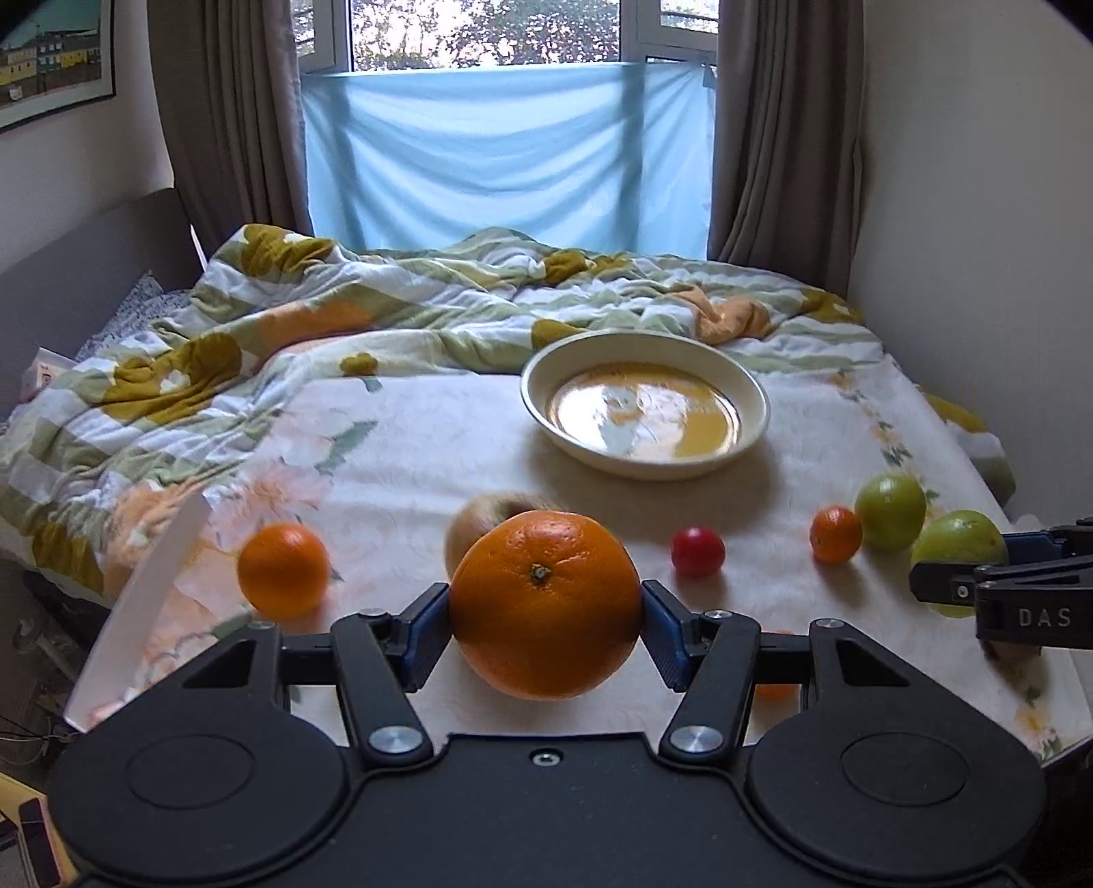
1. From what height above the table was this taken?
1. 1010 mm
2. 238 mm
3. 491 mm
2.
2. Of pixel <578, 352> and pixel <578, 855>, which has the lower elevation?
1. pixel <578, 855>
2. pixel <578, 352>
2.
